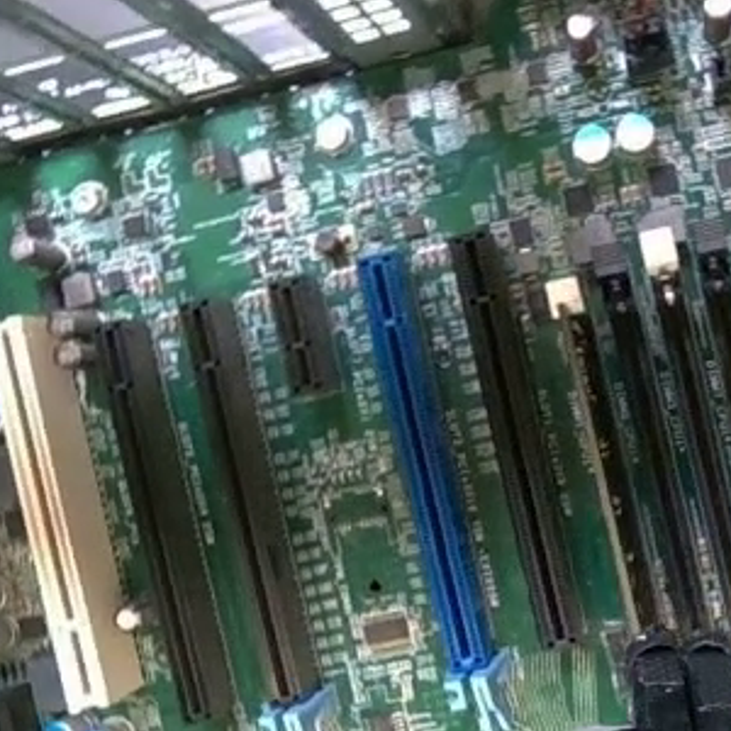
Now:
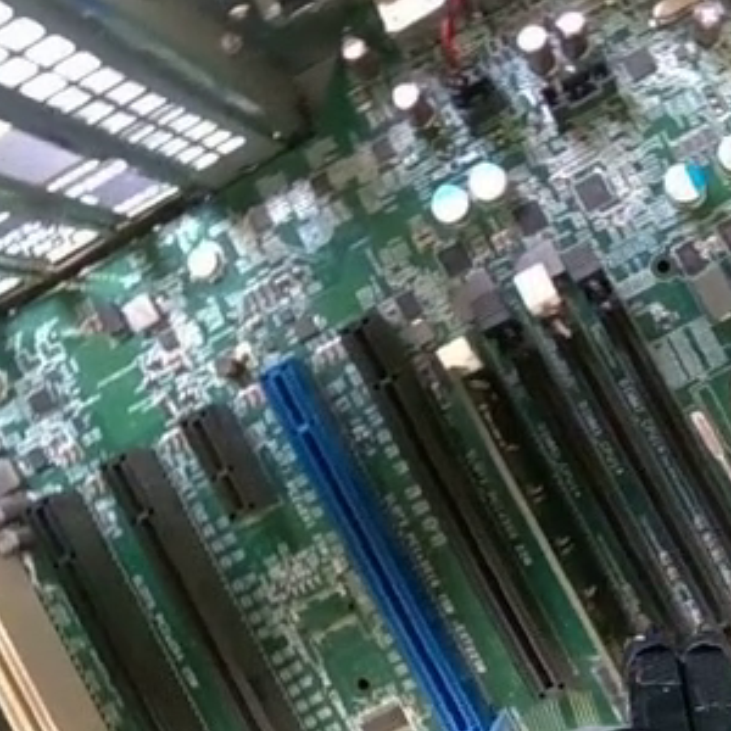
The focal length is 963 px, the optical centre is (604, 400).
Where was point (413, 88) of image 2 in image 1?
[587, 22]
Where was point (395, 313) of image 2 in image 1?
[506, 236]
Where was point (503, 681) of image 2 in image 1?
[512, 619]
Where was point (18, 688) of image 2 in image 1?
[44, 498]
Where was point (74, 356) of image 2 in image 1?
[178, 192]
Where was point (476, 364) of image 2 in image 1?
[579, 307]
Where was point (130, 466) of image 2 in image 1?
[209, 314]
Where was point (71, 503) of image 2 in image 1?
[140, 334]
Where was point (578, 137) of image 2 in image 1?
out of view
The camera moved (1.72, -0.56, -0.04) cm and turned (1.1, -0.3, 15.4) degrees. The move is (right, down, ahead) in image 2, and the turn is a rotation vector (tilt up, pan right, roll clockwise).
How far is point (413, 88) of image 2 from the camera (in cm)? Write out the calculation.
In image 1: (587, 22)
Lens distortion: small
With the camera's turn undone = (587, 22) rotated by (-1.1, 0.3, -15.4) degrees = (496, 60)
Shift in x = 496 - 413 = 83 px
Pixels from centre = 496 - 604 = -108 px
Depth = (focal length * move right - pixels from centre * move ahead) / shift = (963 * 1.72 - (-108) * (-0.04)) / 83 = (1656.36 - 4.32) / 83 = 1652.04 / 83 = 19.9 cm
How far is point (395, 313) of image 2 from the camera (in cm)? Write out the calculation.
In image 1: (506, 236)
Lens distortion: small
With the camera's turn undone = (506, 236) rotated by (-1.1, 0.3, -15.4) degrees = (474, 286)
Shift in x = 474 - 395 = 79 px
Pixels from centre = 474 - 604 = -130 px
Depth = (focal length * move right - pixels from centre * move ahead) / shift = (963 * 1.72 - (-130) * (-0.04)) / 79 = (1656.36 - 5.2) / 79 = 1651.16 / 79 = 20.9 cm
